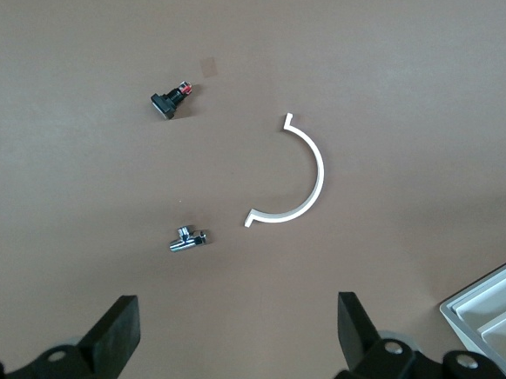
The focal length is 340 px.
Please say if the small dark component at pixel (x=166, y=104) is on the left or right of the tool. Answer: left
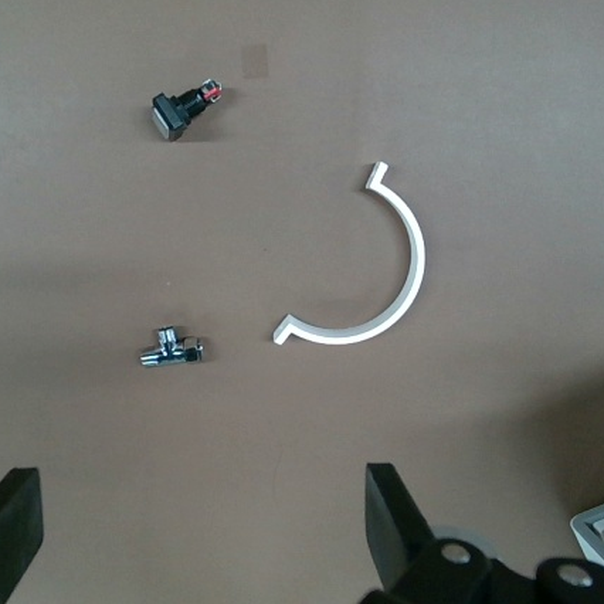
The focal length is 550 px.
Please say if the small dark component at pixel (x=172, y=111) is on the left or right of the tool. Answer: left
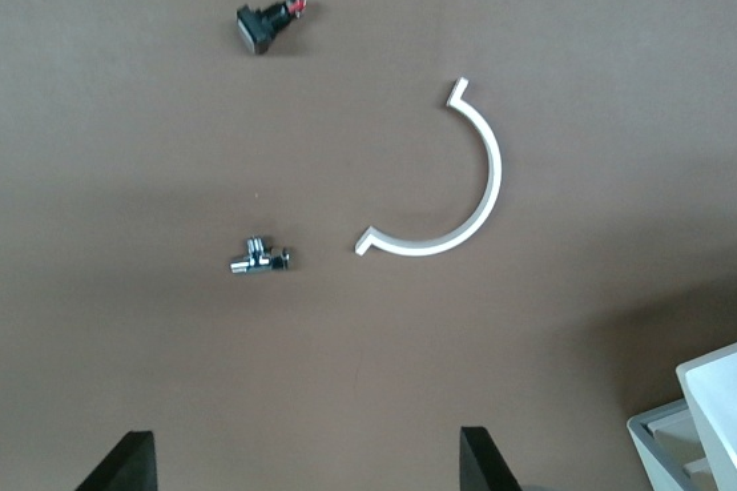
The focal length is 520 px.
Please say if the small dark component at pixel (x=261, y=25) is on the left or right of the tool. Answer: left
